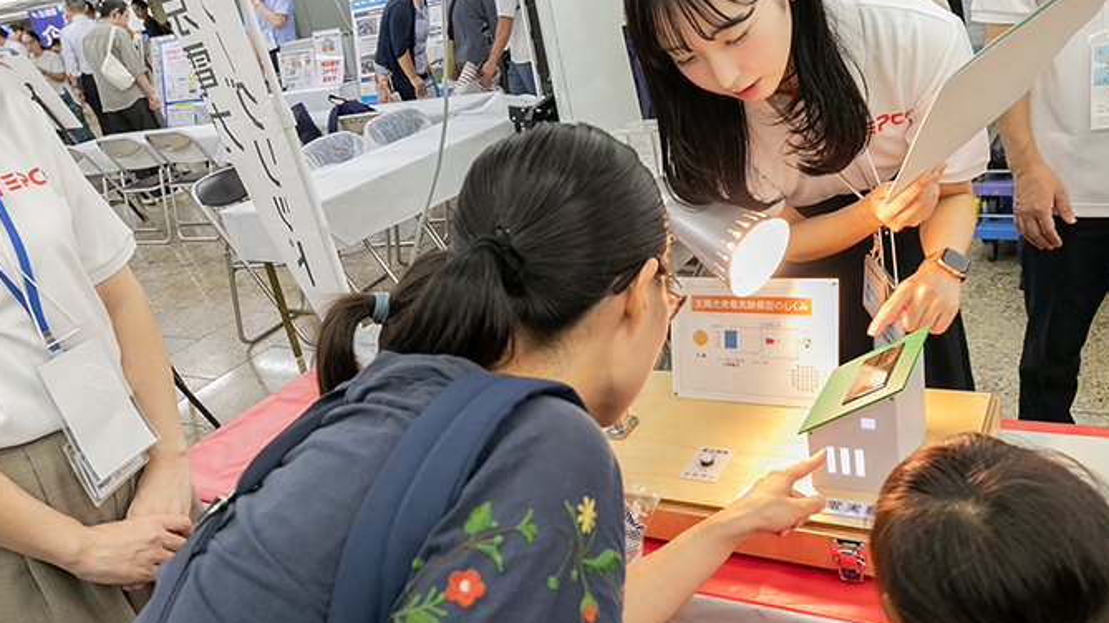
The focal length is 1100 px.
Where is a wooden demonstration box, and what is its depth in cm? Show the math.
Location: (750, 461)
Endpoints: (619, 461), (992, 428)
Size in pixels = √((992 - 619)² + (461 - 428)²) = 374 px
Physical size ≈ 45.0 cm
Distance = focal length × physical size / size in pixels = 1100 × 45.0 / 374 = 132.4 cm
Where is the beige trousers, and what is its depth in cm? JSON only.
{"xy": [22, 612], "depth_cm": 114.2}
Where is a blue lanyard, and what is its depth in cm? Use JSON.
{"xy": [5, 222], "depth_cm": 111.8}
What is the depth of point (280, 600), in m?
0.708
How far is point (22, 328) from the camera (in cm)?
111.9
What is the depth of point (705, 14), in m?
1.196
